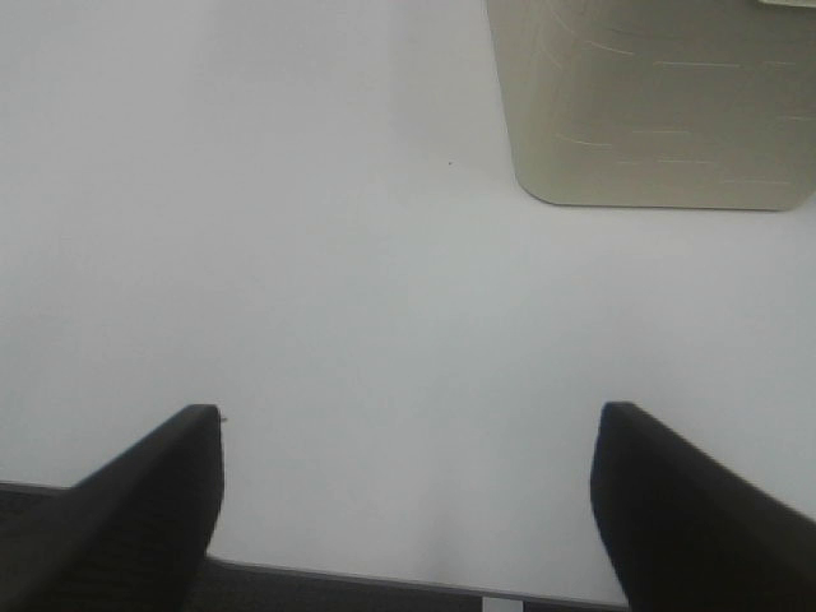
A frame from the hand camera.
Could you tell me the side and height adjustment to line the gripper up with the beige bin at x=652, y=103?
It needs 14.2 cm to the right and 3.8 cm up.
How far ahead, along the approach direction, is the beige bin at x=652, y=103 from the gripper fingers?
That'd be 26.8 cm.
